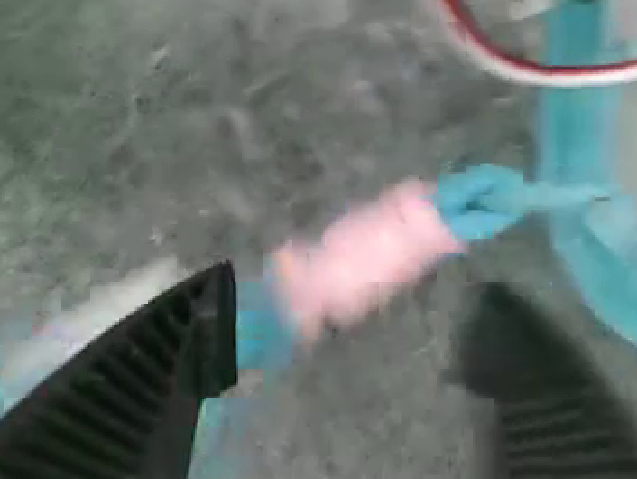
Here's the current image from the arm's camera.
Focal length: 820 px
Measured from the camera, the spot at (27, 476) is 8.8 cm away.
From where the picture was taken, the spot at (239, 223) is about 23.3 cm away.
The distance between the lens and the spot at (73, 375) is 10.3 cm.
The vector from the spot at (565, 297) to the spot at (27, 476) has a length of 20.3 cm.
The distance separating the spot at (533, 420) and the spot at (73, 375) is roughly 5.6 cm.
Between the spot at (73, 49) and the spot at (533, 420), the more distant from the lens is the spot at (73, 49).
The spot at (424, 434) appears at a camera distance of 25.6 cm.
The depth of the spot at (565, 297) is 26.1 cm.
